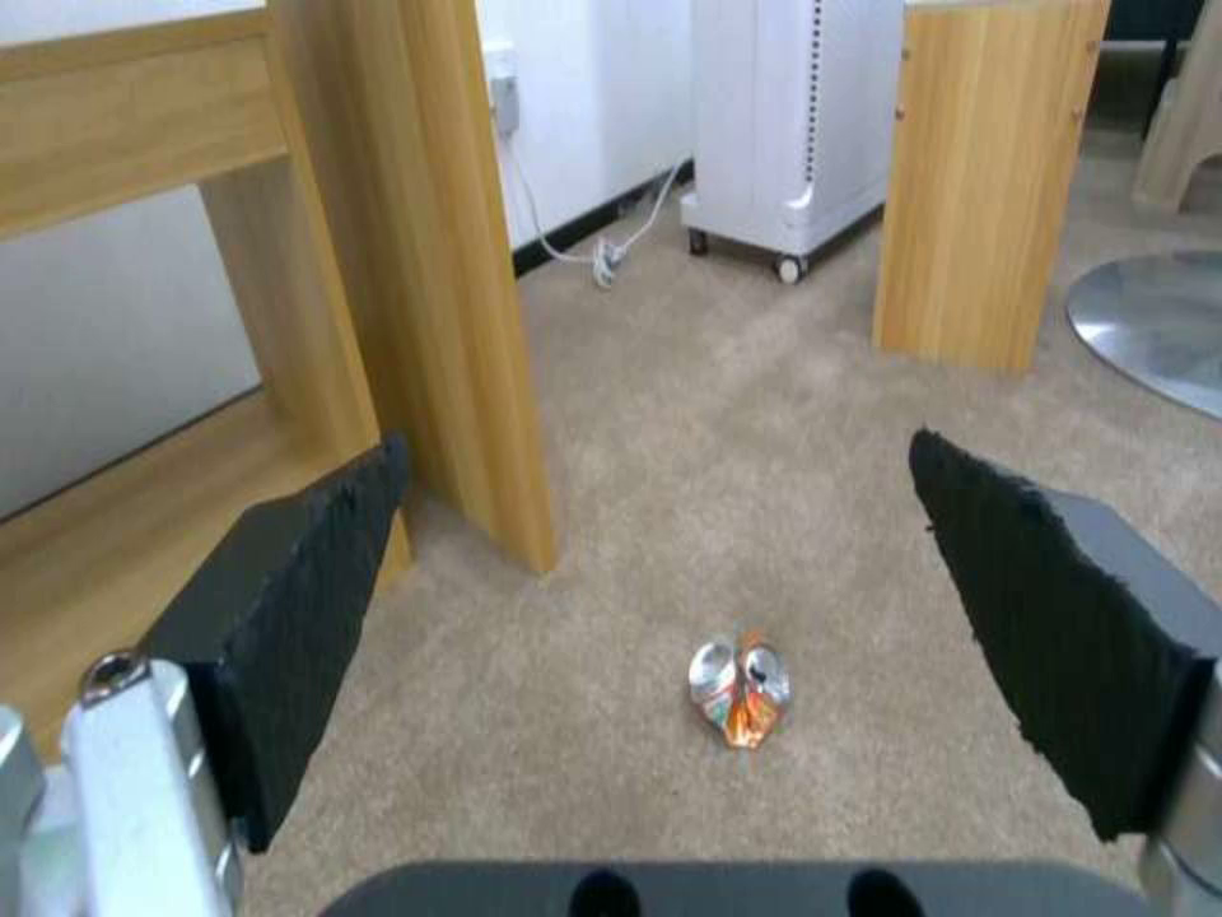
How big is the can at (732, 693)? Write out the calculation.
True size ≈ 9.0 cm
Edge pixels: (704, 719), (779, 652)
Size in the image = sqrt((779 - 704)^2 + (719 - 652)^2) = 101 px
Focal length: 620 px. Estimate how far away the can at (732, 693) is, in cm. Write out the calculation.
Distance = focal length * true size / size in the image = 620 * 9.0 / 101 = 55.2 cm
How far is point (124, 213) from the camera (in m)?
0.889
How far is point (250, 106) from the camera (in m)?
0.540
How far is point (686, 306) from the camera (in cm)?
123.7
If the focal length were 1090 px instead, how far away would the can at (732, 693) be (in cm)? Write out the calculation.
Distance = focal length * true size / size in the image = 1090 * 9.0 / 101 = 97.1 cm
